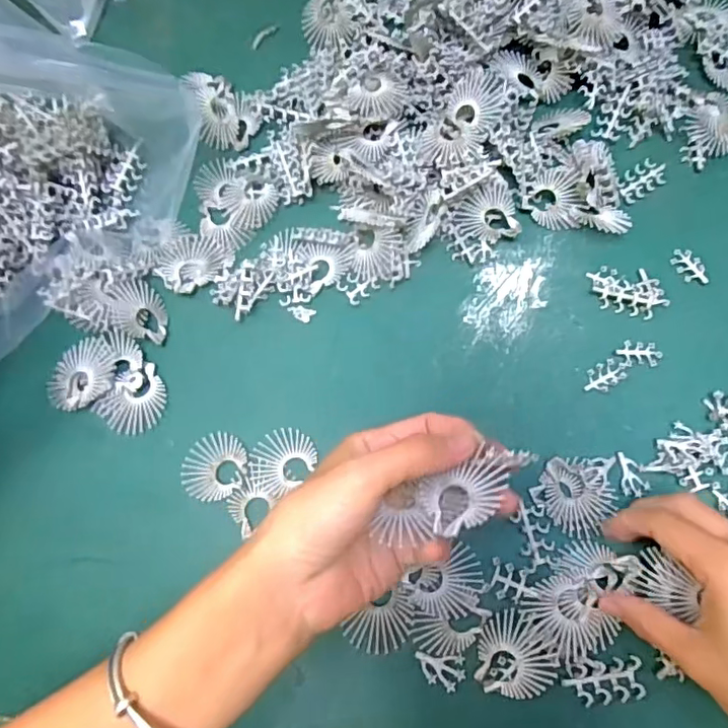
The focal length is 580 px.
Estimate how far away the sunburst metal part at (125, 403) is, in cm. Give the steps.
Edge pixels: (155, 365), (108, 426)
Actual size ≈ 4.9 cm
Size in the image = sqrt((155 - 108)^2 + (426 - 365)^2) = 77 px
Distance from the camera = focal length * actual size / size in the image = 580 * 4.9 / 77 = 36.9 cm
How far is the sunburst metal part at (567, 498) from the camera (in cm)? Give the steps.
Edge pixels: (545, 463), (614, 512)
Actual size ≈ 4.8 cm
Size in the image = sqrt((614 - 545)^2 + (512 - 463)^2) = 85 px
Distance from the camera = focal length * actual size / size in the image = 580 * 4.8 / 85 = 32.8 cm
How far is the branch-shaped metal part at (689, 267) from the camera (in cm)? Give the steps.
Edge pixels: (677, 248), (702, 285)
Actual size ≈ 2.9 cm
Size in the image = sqrt((702 - 677)^2 + (285 - 248)^2) = 45 px
Distance from the camera = focal length * actual size / size in the image = 580 * 2.9 / 45 = 37.4 cm
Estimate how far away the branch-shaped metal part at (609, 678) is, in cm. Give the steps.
Edge pixels: (561, 684), (637, 676)
Actual size ≈ 3.9 cm
Size in the image = sqrt((637 - 561)^2 + (684 - 676)^2) = 76 px
Distance from the camera = focal length * actual size / size in the image = 580 * 3.9 / 76 = 29.8 cm
